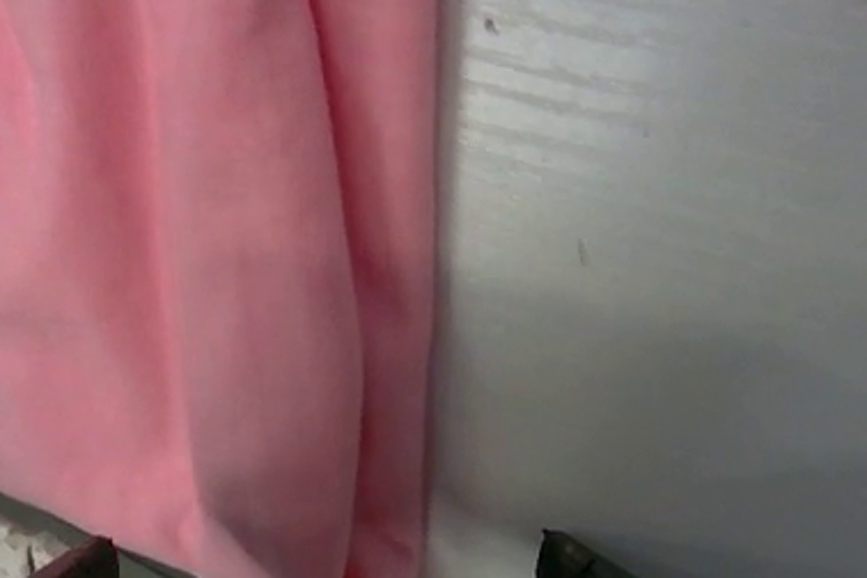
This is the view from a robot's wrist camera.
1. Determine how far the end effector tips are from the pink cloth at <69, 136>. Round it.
Approximately 8 cm.
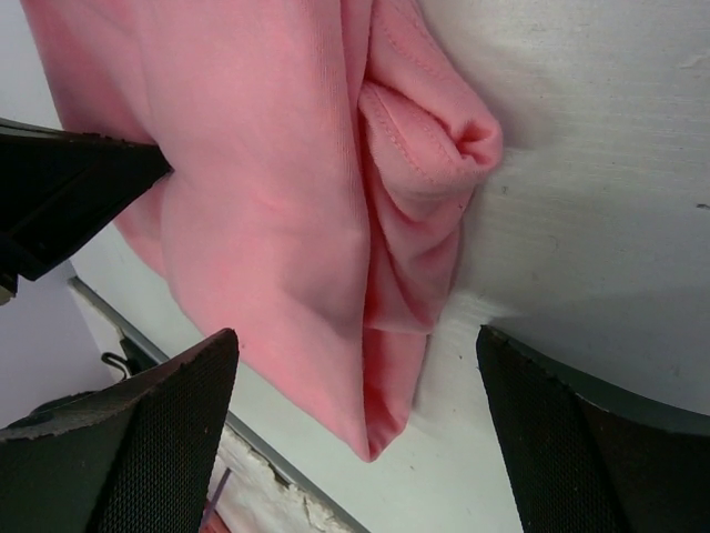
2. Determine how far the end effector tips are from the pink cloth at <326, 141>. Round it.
Approximately 6 cm.
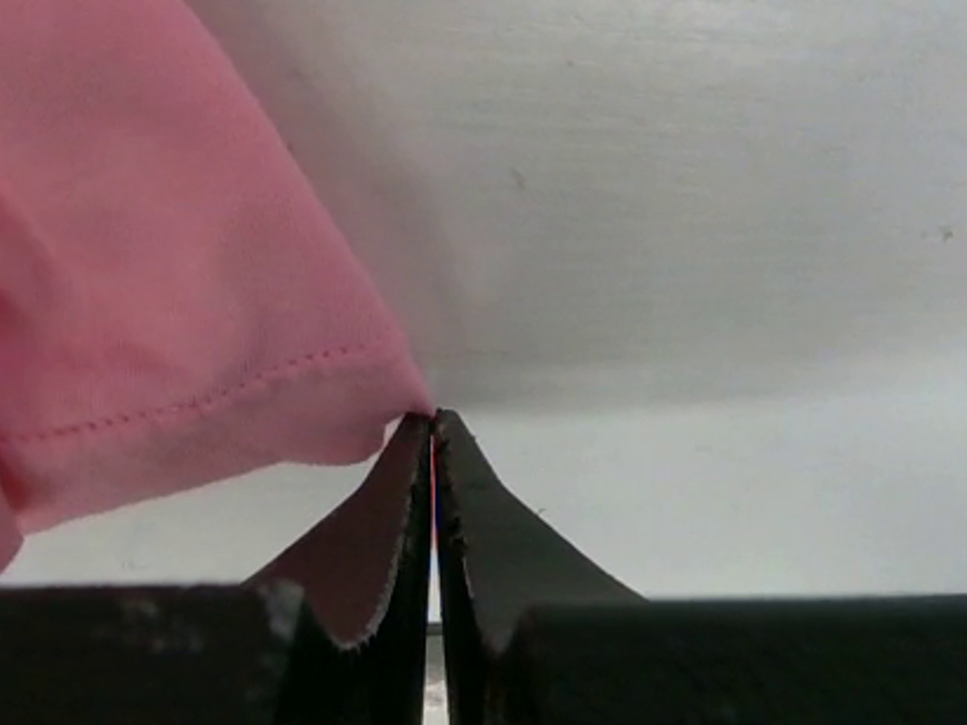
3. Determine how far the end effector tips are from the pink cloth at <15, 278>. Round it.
Approximately 7 cm.
